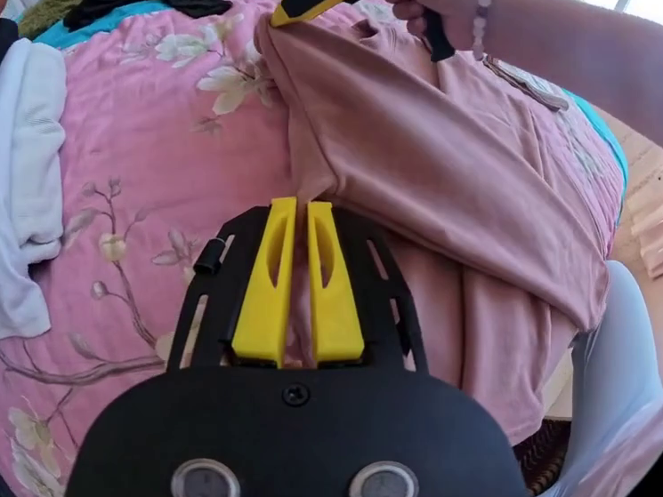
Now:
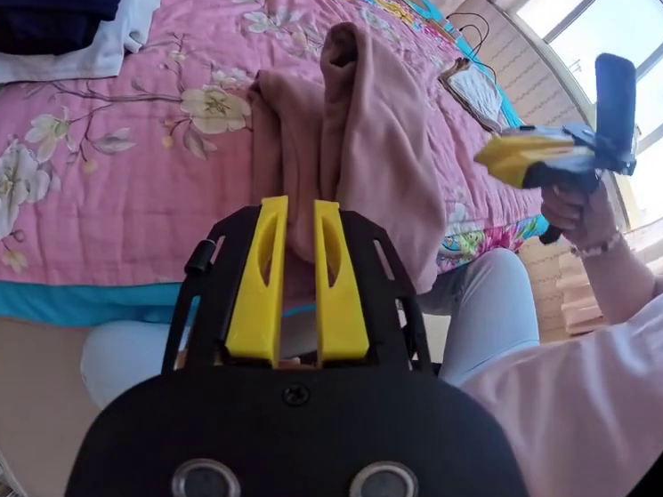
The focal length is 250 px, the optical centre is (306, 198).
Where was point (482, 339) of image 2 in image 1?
[609, 399]
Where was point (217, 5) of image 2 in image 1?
[151, 87]
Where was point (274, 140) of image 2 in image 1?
hidden
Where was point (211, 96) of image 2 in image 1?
hidden
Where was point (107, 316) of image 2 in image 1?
out of view
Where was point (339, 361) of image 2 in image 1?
on the gripper
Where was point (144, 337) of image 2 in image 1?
out of view
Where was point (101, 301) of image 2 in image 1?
out of view
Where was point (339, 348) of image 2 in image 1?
on the gripper
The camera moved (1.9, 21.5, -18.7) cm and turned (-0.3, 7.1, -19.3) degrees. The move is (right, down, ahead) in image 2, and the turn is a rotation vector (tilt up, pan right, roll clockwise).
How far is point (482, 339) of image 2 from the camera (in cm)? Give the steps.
Match in image 1: (609, 399)
Lens distortion: too large to triangulate
Estimated depth ~ 35.0 cm
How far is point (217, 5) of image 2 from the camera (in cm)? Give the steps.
Match in image 1: (151, 87)
Lens distortion: too large to triangulate
Estimated depth ~ 44.2 cm
